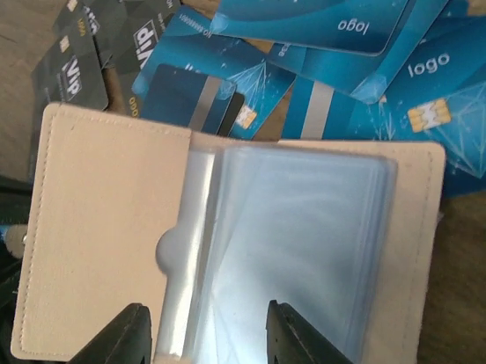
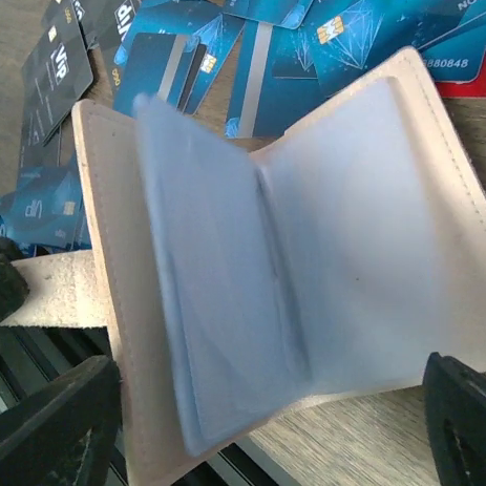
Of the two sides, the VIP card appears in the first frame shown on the right.
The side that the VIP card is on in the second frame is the left.
